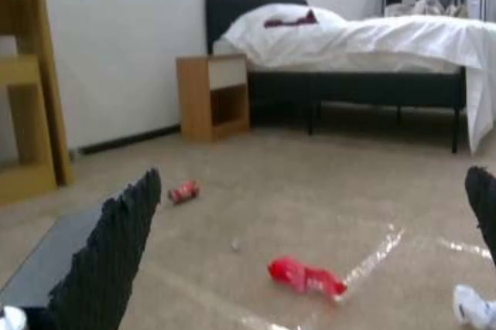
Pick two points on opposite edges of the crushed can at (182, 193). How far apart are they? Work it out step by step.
Actual size ≈ 12.8 cm
Endpoints: (171, 200), (198, 185)
Size in the image = √((198 - 171)² + (200 - 185)²) = 31 px
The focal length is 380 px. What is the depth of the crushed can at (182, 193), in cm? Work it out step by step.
Depth = focal length · actual size / size in the image = 380 · 12.8 / 31 = 156.9 cm
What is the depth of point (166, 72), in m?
2.817
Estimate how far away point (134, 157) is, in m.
2.337
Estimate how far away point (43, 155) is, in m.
1.815
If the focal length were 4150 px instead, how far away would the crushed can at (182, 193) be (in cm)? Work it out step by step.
Depth = focal length · actual size / size in the image = 4150 · 12.8 / 31 = 1713.5 cm
